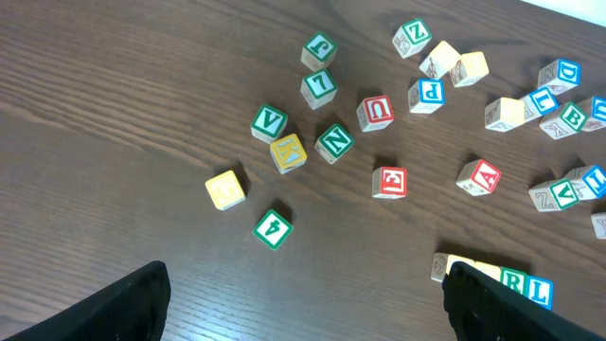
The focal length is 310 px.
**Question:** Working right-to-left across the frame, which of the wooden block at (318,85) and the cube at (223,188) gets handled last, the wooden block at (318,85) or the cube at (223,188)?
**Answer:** the cube

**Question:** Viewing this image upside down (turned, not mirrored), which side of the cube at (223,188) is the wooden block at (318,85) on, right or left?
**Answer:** left

